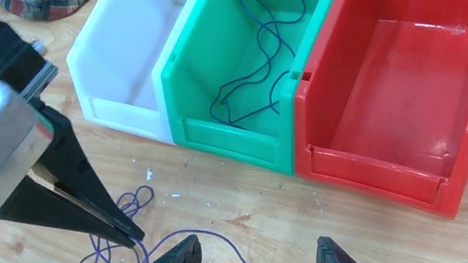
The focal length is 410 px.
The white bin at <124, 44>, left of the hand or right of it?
left

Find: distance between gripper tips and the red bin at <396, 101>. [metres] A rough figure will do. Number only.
0.24

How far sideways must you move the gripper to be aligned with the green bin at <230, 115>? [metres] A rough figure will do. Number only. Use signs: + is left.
0.04

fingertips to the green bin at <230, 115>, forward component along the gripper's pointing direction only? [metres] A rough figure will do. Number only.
0.23

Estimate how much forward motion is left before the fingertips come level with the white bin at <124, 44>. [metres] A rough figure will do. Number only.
0.31

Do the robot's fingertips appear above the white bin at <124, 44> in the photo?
no

